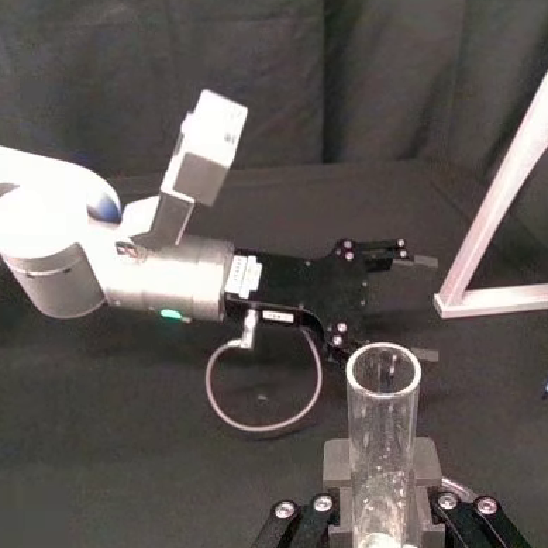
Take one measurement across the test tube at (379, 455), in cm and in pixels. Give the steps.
Real span ≈ 1.6 cm
Edge pixels: (350, 455), (412, 455)
Apparent span = 412 - 350 = 62 px
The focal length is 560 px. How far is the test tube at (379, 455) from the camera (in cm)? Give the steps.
Distance = focal length · real span / apparent span = 560 · 1.6 / 62 = 14.5 cm
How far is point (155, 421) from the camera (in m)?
0.425
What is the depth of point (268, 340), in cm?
50.1
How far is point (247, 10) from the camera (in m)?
0.652
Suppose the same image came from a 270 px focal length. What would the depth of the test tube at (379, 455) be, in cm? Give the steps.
Distance = focal length · real span / apparent span = 270 · 1.6 / 62 = 7.0 cm
